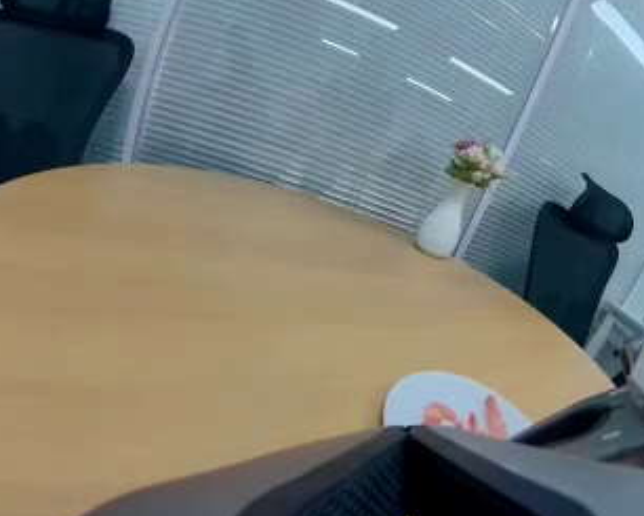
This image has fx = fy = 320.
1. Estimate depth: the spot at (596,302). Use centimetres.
In this image, the depth of the spot at (596,302) is roughly 87.7 centimetres.
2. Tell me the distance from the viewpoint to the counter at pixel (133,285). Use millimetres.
Looking through the camera, the counter at pixel (133,285) is about 272 millimetres away.
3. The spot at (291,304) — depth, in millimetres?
From where the picture was taken, the spot at (291,304) is about 333 millimetres away.
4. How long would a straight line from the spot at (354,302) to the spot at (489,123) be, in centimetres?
In the real scene, the spot at (354,302) and the spot at (489,123) are separated by 80.7 centimetres, point to point.
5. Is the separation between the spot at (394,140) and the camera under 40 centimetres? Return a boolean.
false
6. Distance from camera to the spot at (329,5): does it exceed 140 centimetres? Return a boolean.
false
